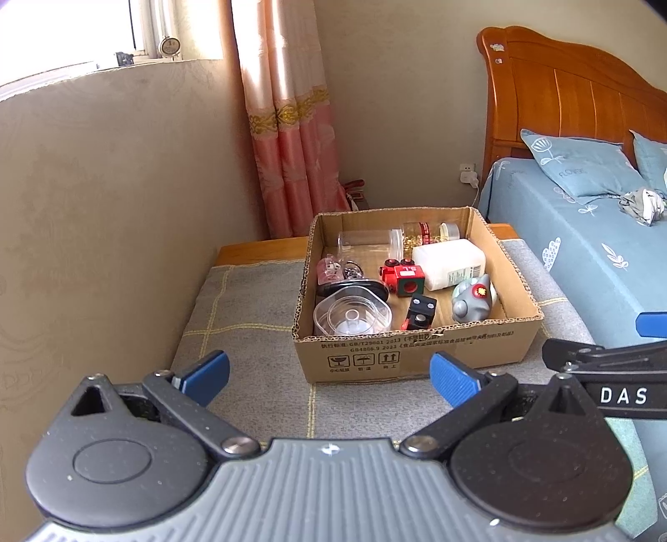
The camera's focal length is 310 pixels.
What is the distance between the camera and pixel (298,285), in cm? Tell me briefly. About 41.6 cm.
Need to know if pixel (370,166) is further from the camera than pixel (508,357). Yes.
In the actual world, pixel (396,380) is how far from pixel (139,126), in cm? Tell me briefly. Somewhere around 41.0 cm.
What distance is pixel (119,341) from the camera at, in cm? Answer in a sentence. I'd say 25.9 cm.
